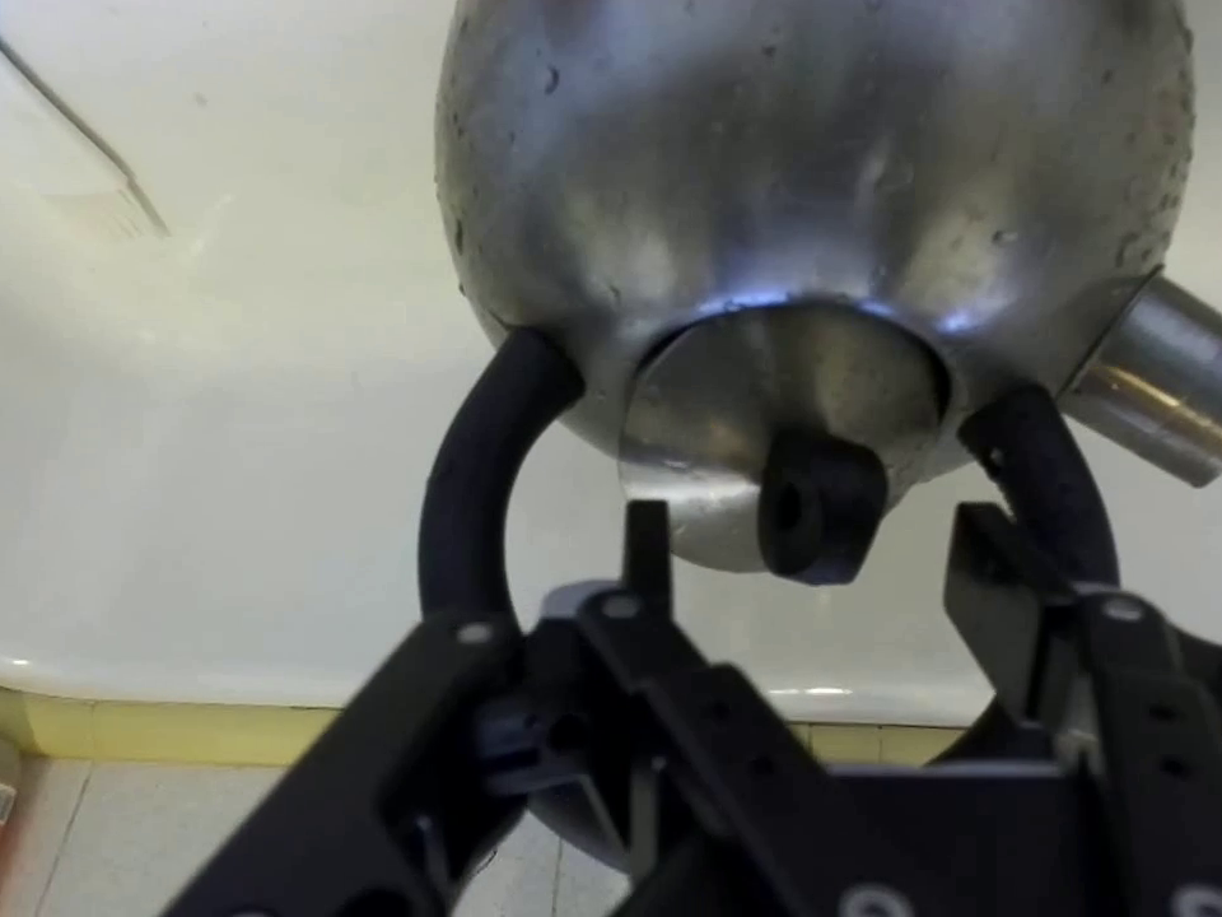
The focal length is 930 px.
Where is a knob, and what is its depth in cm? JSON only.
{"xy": [828, 510], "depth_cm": 14.7}
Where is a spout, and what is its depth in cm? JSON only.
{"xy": [1184, 381], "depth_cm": 18.0}
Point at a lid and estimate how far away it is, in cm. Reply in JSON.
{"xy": [783, 383], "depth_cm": 15.2}
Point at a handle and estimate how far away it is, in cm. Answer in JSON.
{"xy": [467, 510], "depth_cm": 15.2}
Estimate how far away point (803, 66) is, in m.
0.128
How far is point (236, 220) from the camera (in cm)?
36.2
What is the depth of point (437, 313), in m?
0.395
